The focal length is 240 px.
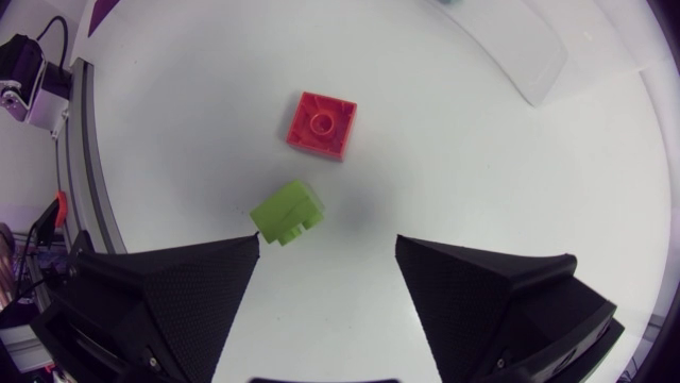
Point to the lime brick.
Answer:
(289, 211)

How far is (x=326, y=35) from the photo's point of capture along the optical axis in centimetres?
16.0

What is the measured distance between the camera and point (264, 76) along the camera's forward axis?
0.526 feet

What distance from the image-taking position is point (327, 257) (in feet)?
0.470

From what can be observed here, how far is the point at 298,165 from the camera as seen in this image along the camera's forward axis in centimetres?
15.1

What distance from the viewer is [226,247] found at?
0.253 ft

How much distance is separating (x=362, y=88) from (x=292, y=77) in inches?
1.96

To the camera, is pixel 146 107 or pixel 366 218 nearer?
pixel 366 218

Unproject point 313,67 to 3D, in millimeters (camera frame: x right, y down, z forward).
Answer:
(-12, -78, 157)

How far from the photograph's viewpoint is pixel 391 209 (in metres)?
0.143

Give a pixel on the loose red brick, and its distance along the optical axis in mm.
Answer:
(322, 123), 139 mm

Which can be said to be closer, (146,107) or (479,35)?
(479,35)

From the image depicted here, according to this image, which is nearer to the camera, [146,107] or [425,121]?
[425,121]

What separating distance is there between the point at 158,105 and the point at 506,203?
0.289 m

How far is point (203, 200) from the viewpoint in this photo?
155mm

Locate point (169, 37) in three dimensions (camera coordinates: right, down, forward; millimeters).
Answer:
(-169, -148, 179)

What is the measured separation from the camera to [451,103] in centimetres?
14.6

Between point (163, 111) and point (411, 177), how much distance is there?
0.205 meters

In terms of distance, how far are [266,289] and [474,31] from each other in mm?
258
